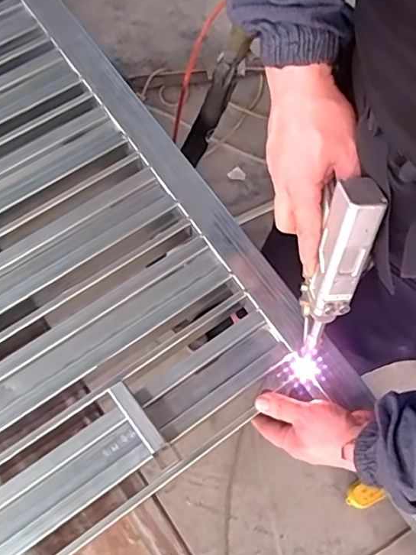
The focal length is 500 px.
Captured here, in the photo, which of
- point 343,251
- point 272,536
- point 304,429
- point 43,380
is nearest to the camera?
point 343,251

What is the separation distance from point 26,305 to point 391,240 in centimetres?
43.5

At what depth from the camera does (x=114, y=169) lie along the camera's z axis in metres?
0.676

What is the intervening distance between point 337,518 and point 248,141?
3.487 feet

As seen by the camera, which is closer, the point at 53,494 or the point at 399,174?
the point at 399,174

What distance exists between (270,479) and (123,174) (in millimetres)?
857

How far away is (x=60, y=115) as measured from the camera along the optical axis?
2.295ft

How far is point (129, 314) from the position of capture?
611 millimetres

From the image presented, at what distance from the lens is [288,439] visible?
1.793ft

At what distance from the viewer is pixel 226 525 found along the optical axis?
1.160 meters

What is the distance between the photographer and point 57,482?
539 mm

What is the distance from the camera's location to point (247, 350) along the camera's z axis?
1.989 feet

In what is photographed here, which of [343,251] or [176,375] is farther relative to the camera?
[176,375]

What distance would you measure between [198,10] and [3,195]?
1318 millimetres

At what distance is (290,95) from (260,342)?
11.49 inches

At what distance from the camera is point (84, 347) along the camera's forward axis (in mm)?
592

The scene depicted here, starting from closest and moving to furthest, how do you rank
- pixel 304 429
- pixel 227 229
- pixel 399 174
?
pixel 399 174 < pixel 304 429 < pixel 227 229

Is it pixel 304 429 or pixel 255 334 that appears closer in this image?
pixel 304 429

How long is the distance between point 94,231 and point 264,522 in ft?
2.857

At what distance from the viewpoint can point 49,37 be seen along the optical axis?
0.741 meters

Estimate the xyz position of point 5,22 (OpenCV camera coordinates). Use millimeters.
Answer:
(-297, -374, 755)

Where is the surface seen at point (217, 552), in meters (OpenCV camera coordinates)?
(0.021, 0.630, 1.134)

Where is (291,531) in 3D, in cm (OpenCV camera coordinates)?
(19.6, 59.7, 116.4)
